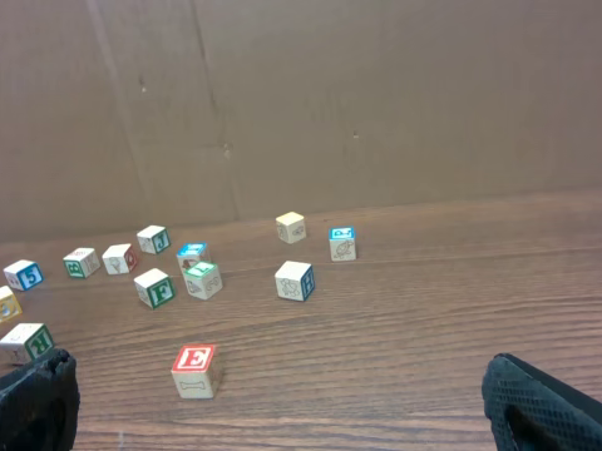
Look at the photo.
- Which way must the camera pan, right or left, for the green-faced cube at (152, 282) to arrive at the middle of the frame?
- Left.
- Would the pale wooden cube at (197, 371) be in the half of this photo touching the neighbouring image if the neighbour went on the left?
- Yes.
